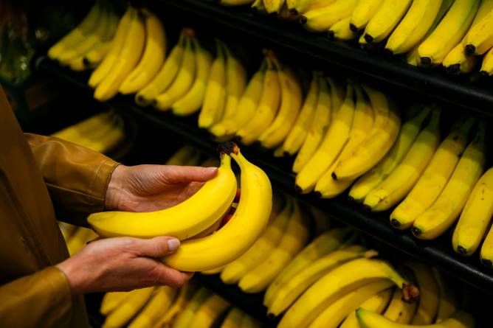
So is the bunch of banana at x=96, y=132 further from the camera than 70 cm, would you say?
yes
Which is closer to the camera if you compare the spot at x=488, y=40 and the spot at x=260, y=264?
the spot at x=488, y=40
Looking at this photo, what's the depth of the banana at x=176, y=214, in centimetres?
104.9 cm
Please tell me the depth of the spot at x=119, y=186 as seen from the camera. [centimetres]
115.4 cm
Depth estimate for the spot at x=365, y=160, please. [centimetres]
122.5 cm
